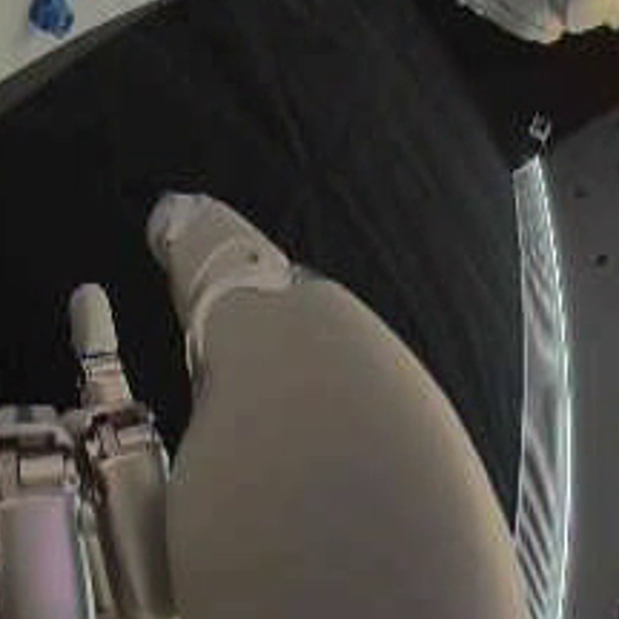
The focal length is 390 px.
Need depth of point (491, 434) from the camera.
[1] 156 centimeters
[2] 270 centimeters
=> [1]
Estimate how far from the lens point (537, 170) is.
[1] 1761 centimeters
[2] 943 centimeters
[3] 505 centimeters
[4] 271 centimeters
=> [4]
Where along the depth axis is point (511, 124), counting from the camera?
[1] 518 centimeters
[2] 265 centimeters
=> [2]
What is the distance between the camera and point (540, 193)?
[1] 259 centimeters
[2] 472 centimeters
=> [1]
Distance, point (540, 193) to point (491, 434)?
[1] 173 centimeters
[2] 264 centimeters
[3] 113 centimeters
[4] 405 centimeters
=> [1]
